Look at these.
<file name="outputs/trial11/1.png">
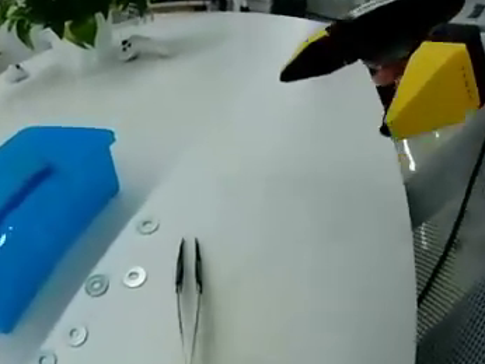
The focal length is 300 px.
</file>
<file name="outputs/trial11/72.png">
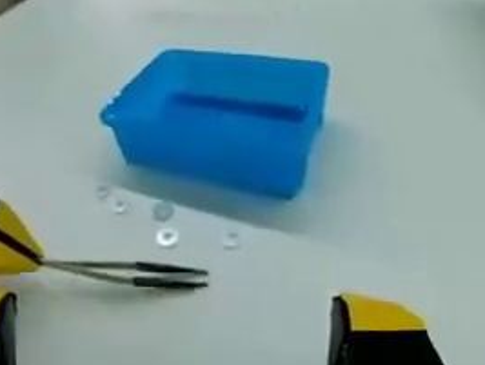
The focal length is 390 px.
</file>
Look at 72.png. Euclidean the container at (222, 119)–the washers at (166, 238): 14cm
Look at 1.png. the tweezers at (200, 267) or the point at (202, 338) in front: the point at (202, 338)
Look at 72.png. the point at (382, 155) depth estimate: 31cm
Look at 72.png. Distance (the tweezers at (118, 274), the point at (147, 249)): 3cm
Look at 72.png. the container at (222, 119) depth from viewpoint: 35cm
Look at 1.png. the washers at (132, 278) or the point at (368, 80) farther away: the point at (368, 80)
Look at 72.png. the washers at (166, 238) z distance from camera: 27cm
